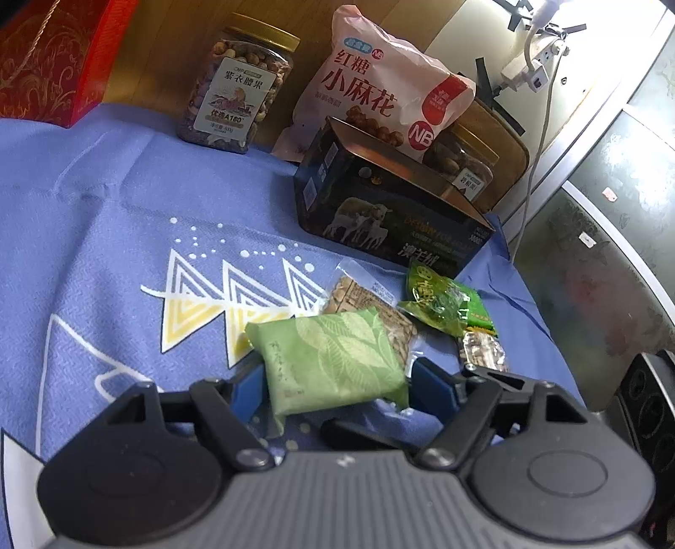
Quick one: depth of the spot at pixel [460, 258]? Roughly 0.339 meters.
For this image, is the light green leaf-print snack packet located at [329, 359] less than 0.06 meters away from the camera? Nope.
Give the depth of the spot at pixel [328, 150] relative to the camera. Roughly 0.263 meters.
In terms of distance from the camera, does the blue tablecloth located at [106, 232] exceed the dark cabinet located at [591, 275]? Nope.
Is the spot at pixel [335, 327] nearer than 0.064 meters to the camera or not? Nope.
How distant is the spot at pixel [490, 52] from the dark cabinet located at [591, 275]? Roughly 0.468 meters.
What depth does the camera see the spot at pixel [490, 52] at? Roughly 0.374 meters.
